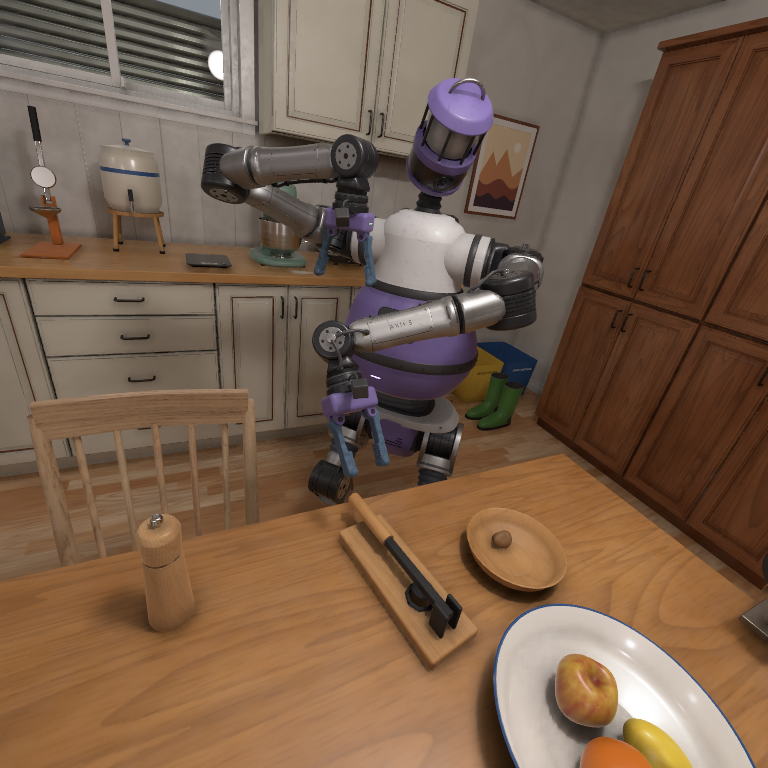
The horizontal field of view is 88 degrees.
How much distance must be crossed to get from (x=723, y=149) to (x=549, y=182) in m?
1.265

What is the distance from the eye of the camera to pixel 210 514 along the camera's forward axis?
164.1 cm

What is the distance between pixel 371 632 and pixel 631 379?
1.999 metres

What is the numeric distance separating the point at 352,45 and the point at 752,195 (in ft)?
5.649

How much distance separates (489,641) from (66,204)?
89.75 inches

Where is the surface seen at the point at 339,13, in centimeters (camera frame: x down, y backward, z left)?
(-149.3, -158.7, 17.9)

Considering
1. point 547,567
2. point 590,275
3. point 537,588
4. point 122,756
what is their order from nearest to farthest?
1. point 122,756
2. point 537,588
3. point 547,567
4. point 590,275

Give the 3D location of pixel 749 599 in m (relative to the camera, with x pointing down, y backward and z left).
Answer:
(0.379, -0.693, -0.643)

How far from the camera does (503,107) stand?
2386mm

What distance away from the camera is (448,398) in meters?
2.867

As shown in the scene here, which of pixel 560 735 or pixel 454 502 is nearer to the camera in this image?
pixel 560 735

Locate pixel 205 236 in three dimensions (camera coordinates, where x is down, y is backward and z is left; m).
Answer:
(-0.761, -2.031, 0.921)

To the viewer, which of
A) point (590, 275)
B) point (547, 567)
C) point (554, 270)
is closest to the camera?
point (547, 567)

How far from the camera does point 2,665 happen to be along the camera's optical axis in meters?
0.463

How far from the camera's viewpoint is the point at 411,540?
0.709 m

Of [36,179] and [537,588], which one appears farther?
[36,179]

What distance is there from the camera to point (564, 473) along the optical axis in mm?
954

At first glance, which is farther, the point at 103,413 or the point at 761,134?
the point at 761,134

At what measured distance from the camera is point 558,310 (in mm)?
2905

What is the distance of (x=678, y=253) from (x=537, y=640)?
1.927 metres

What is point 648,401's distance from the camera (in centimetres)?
196.4

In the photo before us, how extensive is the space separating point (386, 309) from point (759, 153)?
1.673m

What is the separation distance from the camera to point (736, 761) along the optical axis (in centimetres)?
43.4
